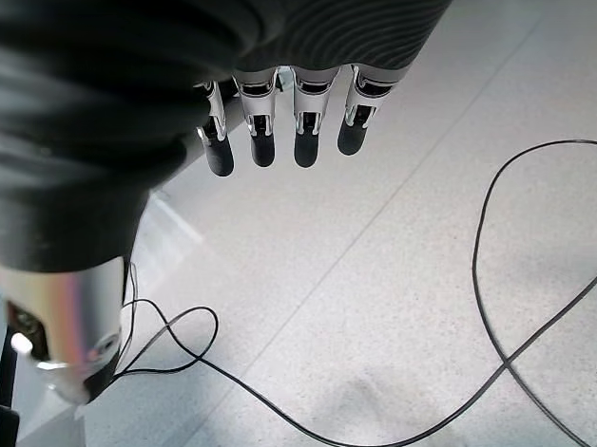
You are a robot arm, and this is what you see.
**Work out how far the spot at pixel (541, 82) is from the camera's viewpoint.
1. 106 cm
2. 46 cm
3. 30 cm
4. 70 cm**
4

**Please report the distance between the lens and the spot at pixel (202, 290).
1. 68 cm
2. 13 cm
3. 39 cm
4. 23 cm**
1

**I want the depth gap: how far behind the spot at pixel (289, 322) is the spot at pixel (263, 275)?
1. 9 cm
2. 20 cm**
1

**depth from camera for the spot at pixel (316, 424)
1. 41 cm
2. 22 cm
3. 79 cm
4. 151 cm**
1

**Need to know the nearer one: the spot at pixel (511, 379) or the spot at pixel (342, 330).
1. the spot at pixel (511, 379)
2. the spot at pixel (342, 330)**
1

